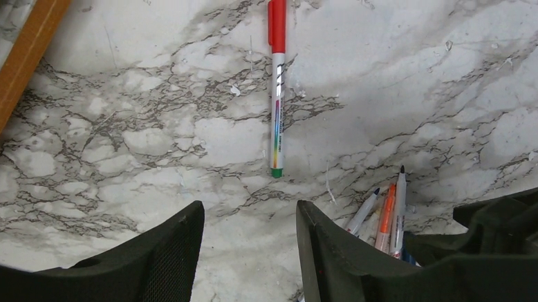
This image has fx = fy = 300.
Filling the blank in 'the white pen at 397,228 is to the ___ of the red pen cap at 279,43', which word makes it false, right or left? left
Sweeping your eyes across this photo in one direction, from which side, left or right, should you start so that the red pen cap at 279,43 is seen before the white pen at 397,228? left
